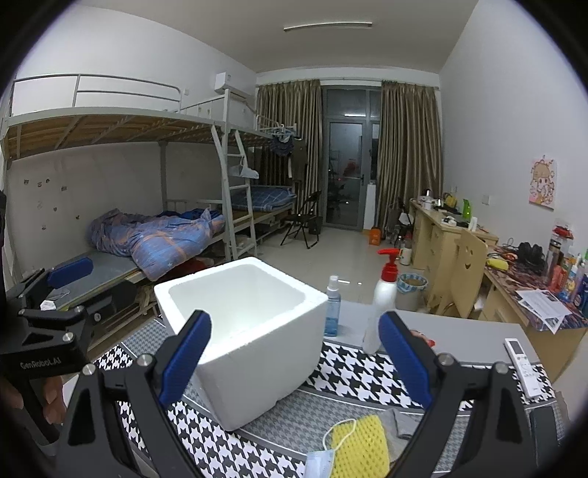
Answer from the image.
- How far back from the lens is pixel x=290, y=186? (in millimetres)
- It's about 3884 mm away.
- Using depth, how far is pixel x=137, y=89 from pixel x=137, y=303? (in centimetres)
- It comes to 219 cm.
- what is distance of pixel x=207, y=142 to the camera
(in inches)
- That's 106 in.
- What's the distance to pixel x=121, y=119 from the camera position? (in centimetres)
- Estimated at 100 cm.
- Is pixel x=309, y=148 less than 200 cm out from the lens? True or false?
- False
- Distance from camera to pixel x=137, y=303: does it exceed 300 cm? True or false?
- False
